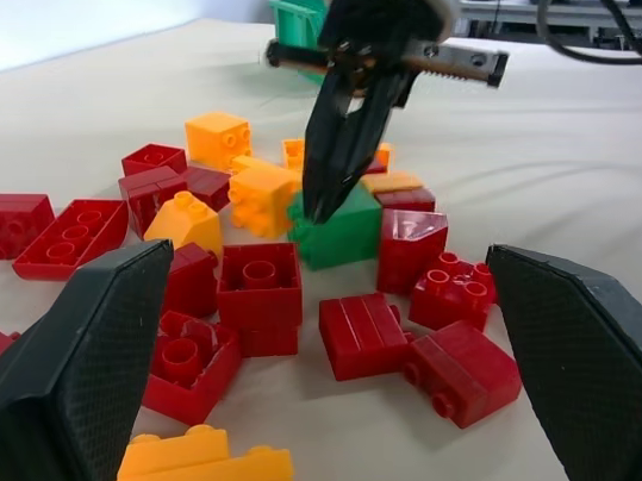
What distance is the green block at (342, 230) from the camera at?
A: 23.3cm B: 33.4cm
=> A
How far off is the point at (70, 470) from whoever took this picture?
A: 6.1cm B: 9.7cm
=> A
Which is at a greater distance from the camera, the point at (571, 374) or the point at (91, 211)?
A: the point at (571, 374) B: the point at (91, 211)
=> B
Between the point at (286, 270) and the green block at (342, 230), what's the distance?
A: 1.3cm B: 2.5cm C: 0.7cm D: 4.8cm
=> D
Which one is more distant from the lens: the point at (454, 392) or the point at (286, 270)?
A: the point at (286, 270) B: the point at (454, 392)
=> A
Where along the depth axis is the point at (7, 76), counting from the camera?
A: 106.8cm B: 203.3cm C: 56.1cm D: 29.5cm
=> C
distance camera the point at (519, 326)
A: 9.2cm B: 4.6cm C: 6.5cm
=> A
Measure the straight-line distance from the point at (7, 76) to the point at (70, 470).
A: 42.9cm B: 66.2cm
=> B
